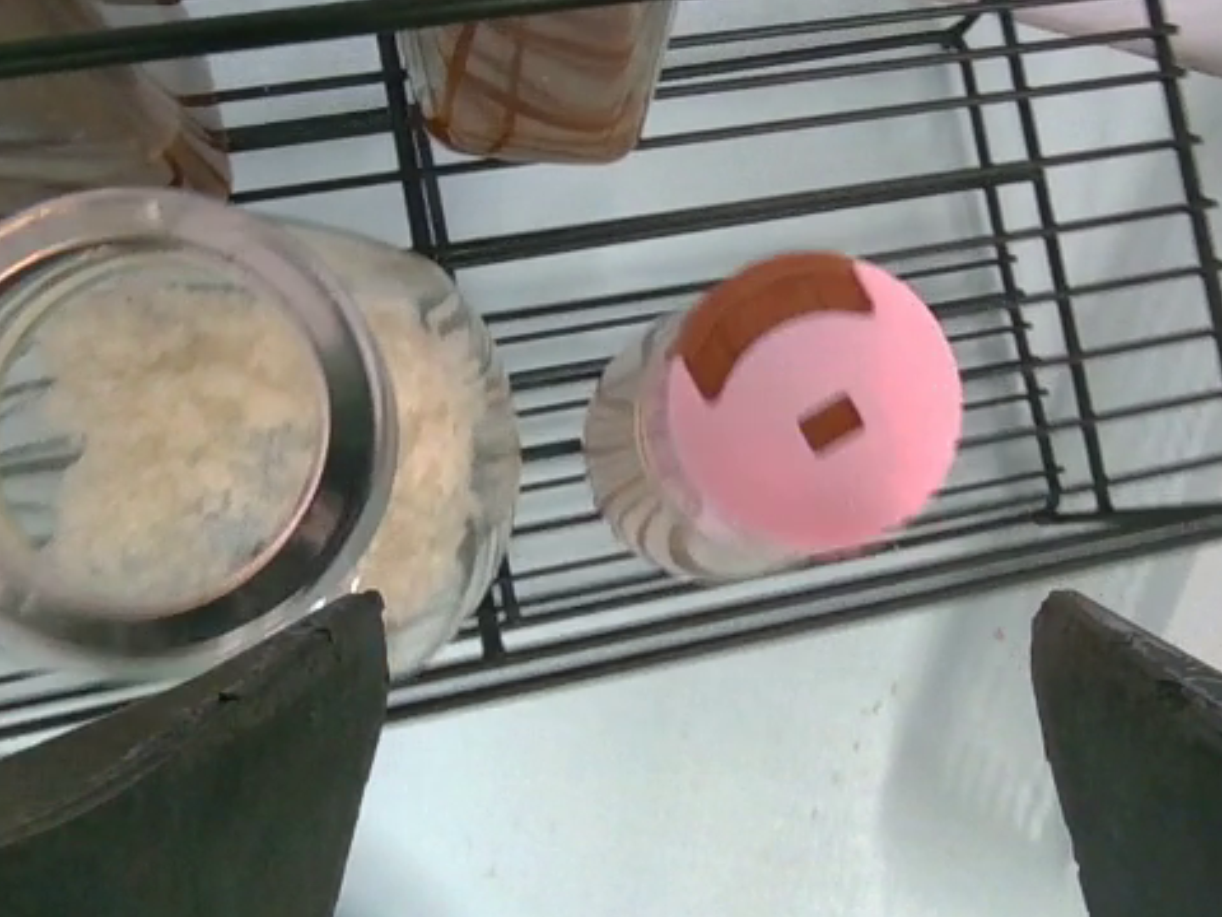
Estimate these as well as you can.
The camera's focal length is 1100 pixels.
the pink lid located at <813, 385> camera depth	166 mm
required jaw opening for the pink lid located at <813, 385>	46 mm
